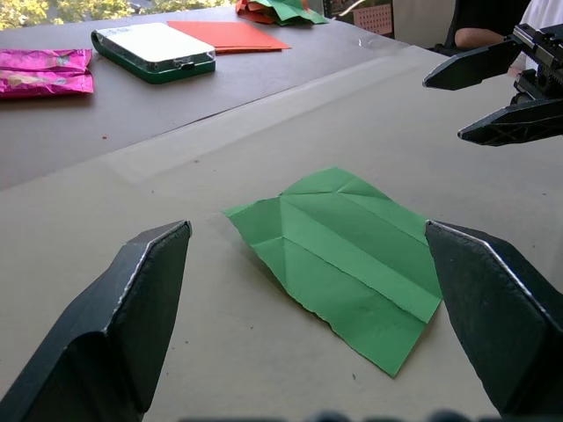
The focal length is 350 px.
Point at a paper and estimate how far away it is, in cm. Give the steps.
Position in the image: (347, 251)
Edges: (282, 193), (429, 318)
Apparent span = √((429 - 282)² + (318 - 193)²) = 193 px
Real span ≈ 13.4 cm
Depth = focal length · real span / apparent span = 350 · 13.4 / 193 = 24.3 cm
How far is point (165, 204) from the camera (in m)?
0.248
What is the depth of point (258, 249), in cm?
22.4
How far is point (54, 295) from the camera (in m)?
0.184
